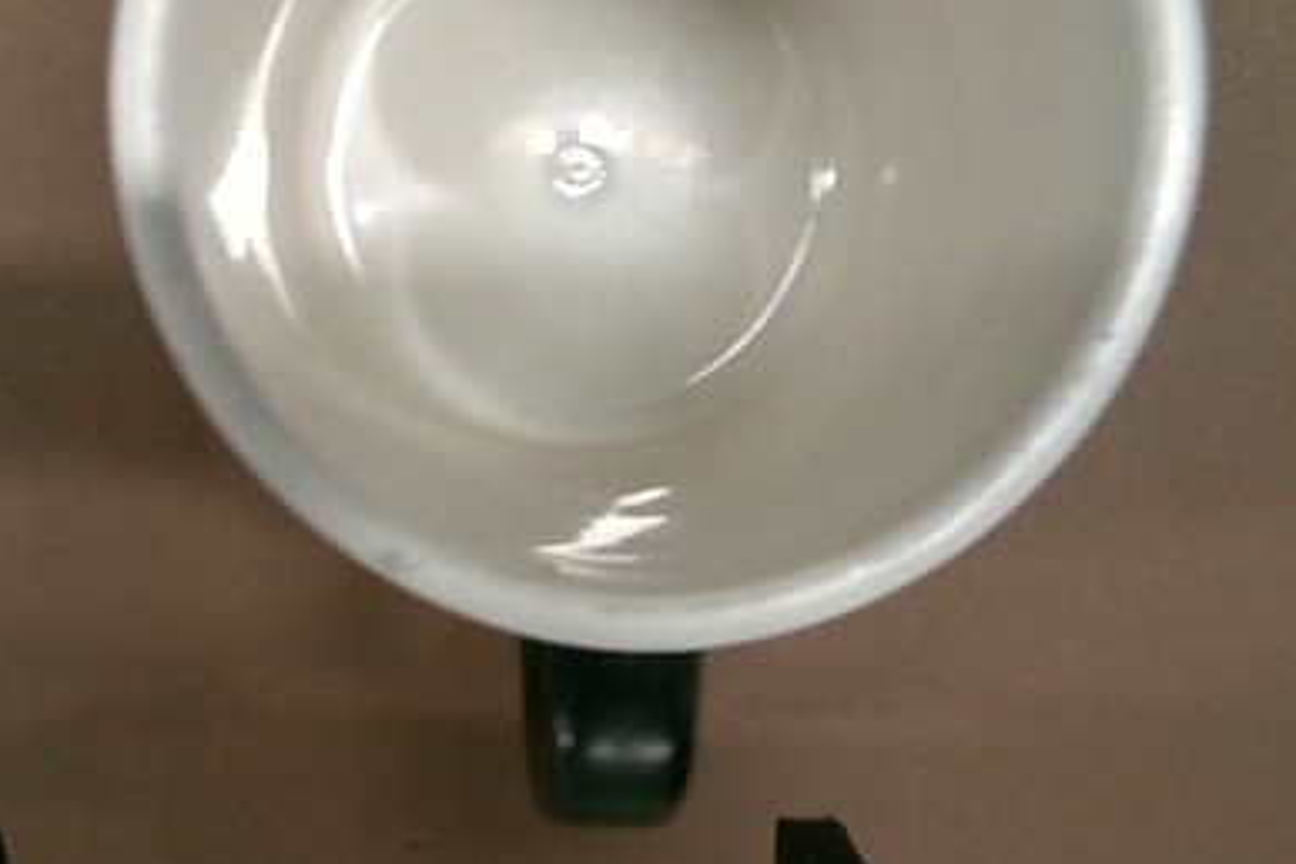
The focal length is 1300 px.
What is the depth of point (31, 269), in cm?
20.0
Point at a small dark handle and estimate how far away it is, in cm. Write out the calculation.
Position in the image: (607, 725)
Opposite edges: (525, 732), (695, 742)
Apparent size = √((695 - 525)² + (742 - 732)²) = 170 px
Real size ≈ 2.0 cm
Distance from the camera = focal length × real size / apparent size = 1300 × 2.0 / 170 = 15.3 cm
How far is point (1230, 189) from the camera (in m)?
0.197
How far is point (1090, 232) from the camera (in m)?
0.121
